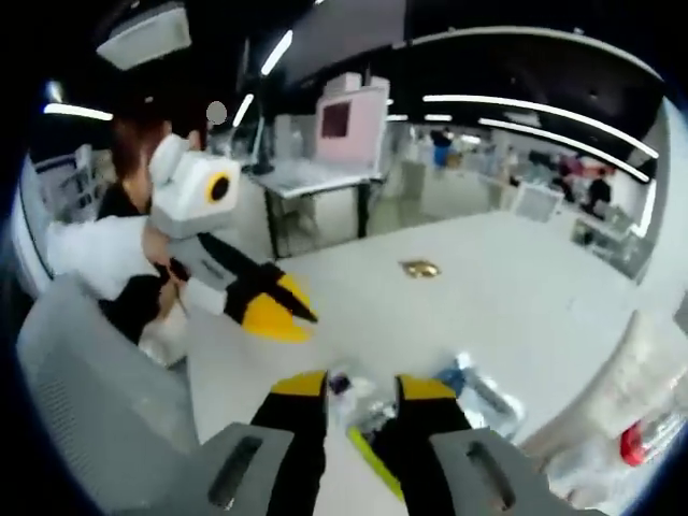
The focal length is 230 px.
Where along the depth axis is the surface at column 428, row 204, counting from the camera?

111.4in

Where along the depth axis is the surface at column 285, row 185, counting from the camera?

18.5in

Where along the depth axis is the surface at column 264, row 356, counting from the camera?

9.4in

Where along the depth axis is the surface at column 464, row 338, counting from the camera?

10.6in

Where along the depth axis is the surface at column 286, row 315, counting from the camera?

6.2in

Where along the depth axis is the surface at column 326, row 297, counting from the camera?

13.4in

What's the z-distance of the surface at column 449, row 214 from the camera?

102.9in

